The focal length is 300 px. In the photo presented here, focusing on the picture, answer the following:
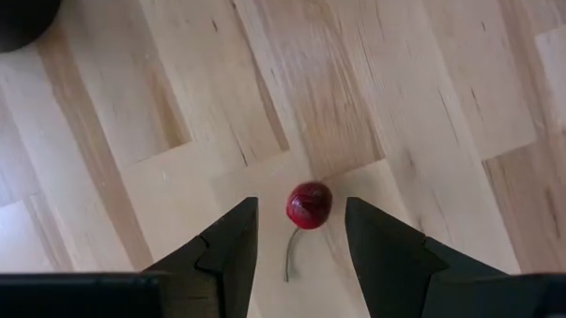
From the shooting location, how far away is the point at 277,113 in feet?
0.519

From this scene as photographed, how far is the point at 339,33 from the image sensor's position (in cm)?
15.5

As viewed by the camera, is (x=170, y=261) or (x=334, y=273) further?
(x=334, y=273)

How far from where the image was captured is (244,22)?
157 mm

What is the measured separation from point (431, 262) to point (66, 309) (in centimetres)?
6.3

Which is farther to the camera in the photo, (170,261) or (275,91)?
(275,91)

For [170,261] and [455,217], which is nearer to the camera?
[170,261]

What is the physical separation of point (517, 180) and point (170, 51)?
0.191m

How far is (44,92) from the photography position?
0.534 ft

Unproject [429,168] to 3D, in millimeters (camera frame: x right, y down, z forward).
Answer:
(75, 5, 156)

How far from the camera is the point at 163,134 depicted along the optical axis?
161 mm

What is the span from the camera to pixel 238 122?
0.159 m

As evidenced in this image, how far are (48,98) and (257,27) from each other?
0.395ft

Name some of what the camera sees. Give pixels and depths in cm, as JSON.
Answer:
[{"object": "counter", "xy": [428, 101], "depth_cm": 15.5}, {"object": "red cherry", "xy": [308, 204], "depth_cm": 14.0}]

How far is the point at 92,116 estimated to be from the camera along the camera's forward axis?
0.162 m

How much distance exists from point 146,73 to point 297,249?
122 mm

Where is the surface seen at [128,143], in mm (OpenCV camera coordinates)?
(-83, -8, 162)

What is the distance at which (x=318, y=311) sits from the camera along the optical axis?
0.161 m
